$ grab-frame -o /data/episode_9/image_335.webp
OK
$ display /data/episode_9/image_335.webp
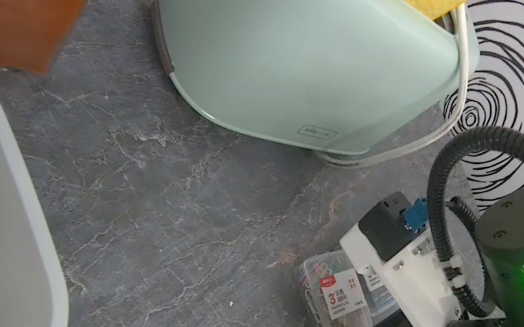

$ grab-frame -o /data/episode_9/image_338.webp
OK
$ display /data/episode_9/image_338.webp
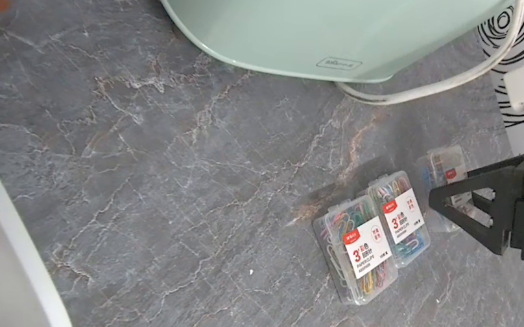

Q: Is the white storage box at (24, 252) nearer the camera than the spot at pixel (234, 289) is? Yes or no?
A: yes
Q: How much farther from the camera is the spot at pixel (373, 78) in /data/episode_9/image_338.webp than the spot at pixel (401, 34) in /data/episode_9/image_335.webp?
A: 7.5 cm
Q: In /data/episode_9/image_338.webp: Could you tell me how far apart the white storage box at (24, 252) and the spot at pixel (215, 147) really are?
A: 14.7 cm
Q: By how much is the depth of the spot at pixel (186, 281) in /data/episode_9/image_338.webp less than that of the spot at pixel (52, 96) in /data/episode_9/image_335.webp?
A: 4.8 cm
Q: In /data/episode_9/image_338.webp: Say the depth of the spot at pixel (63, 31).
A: 26.9 cm
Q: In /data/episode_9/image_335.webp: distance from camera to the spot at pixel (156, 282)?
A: 29.1 cm
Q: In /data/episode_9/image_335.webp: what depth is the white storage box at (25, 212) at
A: 20.5 cm
